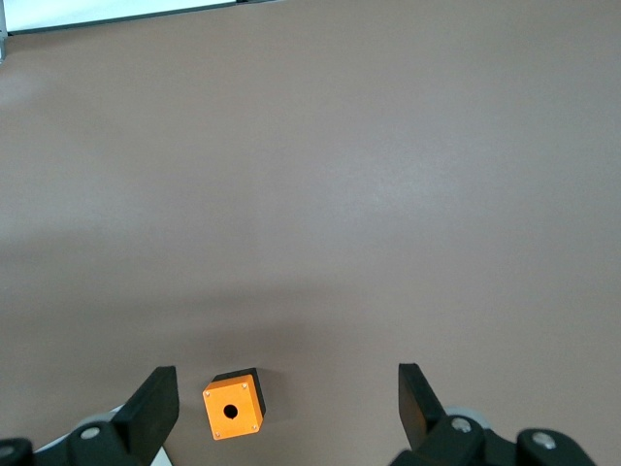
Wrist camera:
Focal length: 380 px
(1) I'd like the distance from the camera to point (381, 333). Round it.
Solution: 0.61 m
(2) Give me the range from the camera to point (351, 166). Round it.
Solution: 0.60 m
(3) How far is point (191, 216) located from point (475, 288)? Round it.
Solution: 0.48 m
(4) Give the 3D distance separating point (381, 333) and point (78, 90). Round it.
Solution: 0.65 m
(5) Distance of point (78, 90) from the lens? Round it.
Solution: 0.63 m
